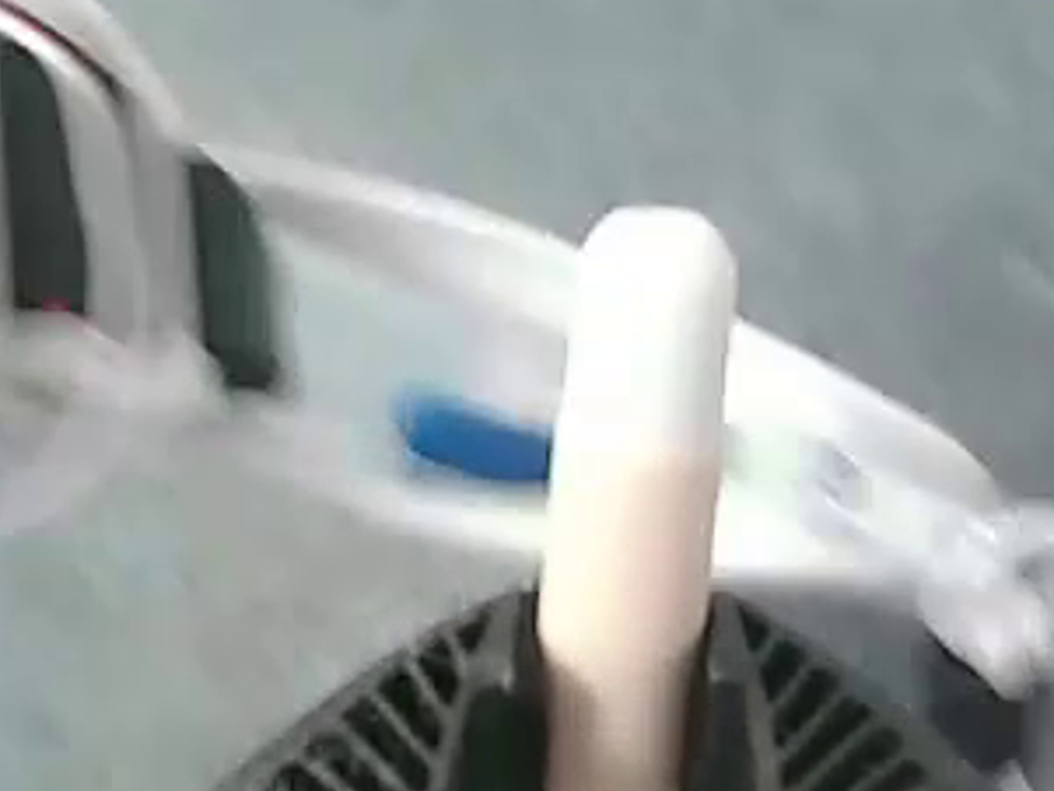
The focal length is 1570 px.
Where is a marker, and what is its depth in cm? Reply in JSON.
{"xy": [621, 477], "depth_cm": 12.2}
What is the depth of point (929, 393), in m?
0.463
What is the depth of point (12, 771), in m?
0.421
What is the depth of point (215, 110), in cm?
59.2
